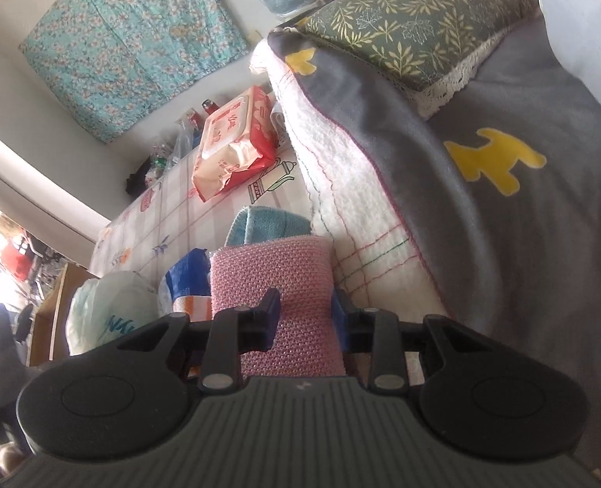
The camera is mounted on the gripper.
By how much does the camera's distance to the spot at pixel (385, 113) exceed its distance to the spot at pixel (233, 259)? No need to be exact.
4 cm

camera to the spot at pixel (92, 61) distance pls
No need to be exact.
121 cm

How far does the camera sit from the spot at pixel (259, 268)? No need to be exact.
16 cm

What depth would a depth sensor at the camera report for the spot at pixel (401, 27)? No need to be exact.
24 cm

In this picture, how far from the camera is the spot at pixel (111, 182)? No need to be exact.
165 cm

Any idea how far the spot at pixel (233, 259) is from the spot at pixel (325, 343)? No need to be exact.
7 cm

Let me check the distance from the spot at pixel (401, 27) to the spot at pixel (385, 113). No need to be exact.
14 cm

